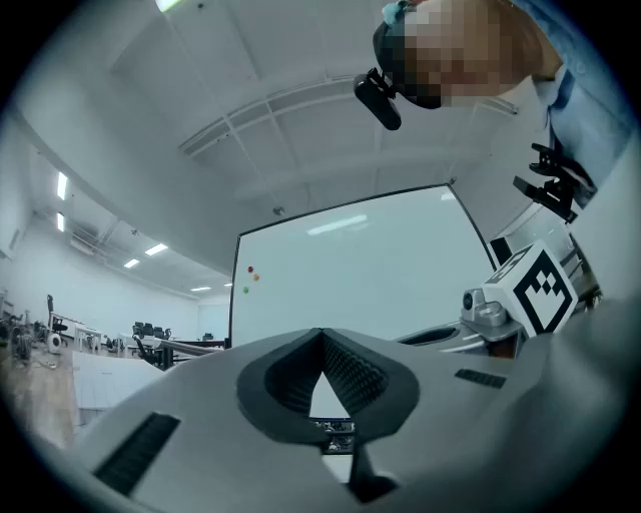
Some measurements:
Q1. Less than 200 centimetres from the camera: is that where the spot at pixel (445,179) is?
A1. no

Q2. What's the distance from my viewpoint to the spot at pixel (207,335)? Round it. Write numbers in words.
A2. four hundred seventy-eight centimetres

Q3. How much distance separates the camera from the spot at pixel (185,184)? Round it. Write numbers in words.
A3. one hundred fifty-four centimetres

